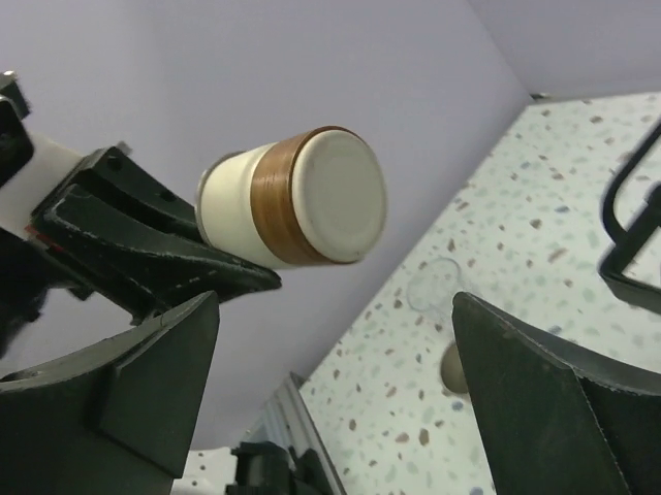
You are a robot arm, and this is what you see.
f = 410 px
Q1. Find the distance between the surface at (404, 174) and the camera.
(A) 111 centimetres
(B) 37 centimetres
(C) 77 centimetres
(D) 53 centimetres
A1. C

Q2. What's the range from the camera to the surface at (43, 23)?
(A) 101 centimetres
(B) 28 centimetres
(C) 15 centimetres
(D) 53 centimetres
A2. D

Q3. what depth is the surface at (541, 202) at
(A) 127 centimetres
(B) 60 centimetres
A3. B

